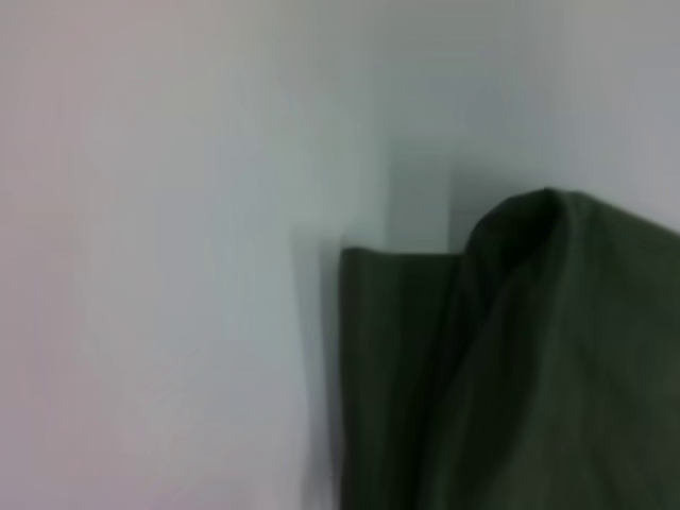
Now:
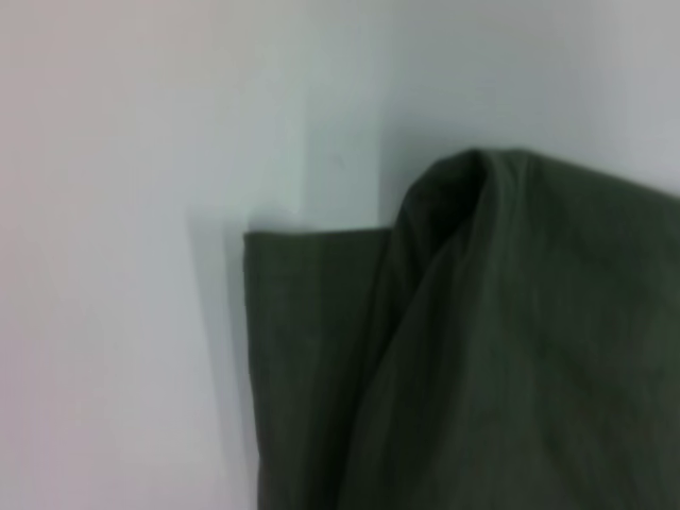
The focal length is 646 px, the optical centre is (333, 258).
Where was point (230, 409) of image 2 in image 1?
[317, 406]
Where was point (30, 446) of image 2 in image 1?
[150, 425]
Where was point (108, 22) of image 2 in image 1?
[238, 50]
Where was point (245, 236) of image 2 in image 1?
[343, 250]
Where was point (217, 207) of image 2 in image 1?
[316, 222]
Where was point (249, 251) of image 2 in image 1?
[344, 264]
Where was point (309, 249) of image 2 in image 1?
[392, 266]
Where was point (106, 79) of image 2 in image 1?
[234, 99]
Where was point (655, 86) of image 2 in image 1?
[679, 148]
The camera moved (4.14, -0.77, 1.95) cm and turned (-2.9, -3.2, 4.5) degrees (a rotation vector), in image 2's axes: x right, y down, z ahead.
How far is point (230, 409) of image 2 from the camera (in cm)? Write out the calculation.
Same point in image 1: (317, 406)
Lens distortion: small
With the camera's turn undone = (317, 406) rotated by (2.9, 3.2, -4.5) degrees = (363, 371)
Disparity in x = 363 − 230 = 133 px
Pixels from centre = 363 − 333 = 30 px
Depth = (focal length × move right − pixels from centre × move ahead) / disparity = (646 × 4.14 − 30 × 1.95) / 133 = (2674.44 − 58.5) / 133 = 2615.94 / 133 = 19.7 cm
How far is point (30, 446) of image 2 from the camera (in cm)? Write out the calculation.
Same point in image 1: (150, 425)
Lens distortion: small
With the camera's turn undone = (150, 425) rotated by (2.9, 3.2, -4.5) degrees = (202, 401)
Disparity in x = 202 − 30 = 172 px
Pixels from centre = 202 − 333 = -131 px
Depth = (focal length × move right − pixels from centre × move ahead) / disparity = (646 × 4.14 − (-131) × 1.95) / 172 = (2674.44 − (-255.45)) / 172 = 2929.89 / 172 = 17.0 cm
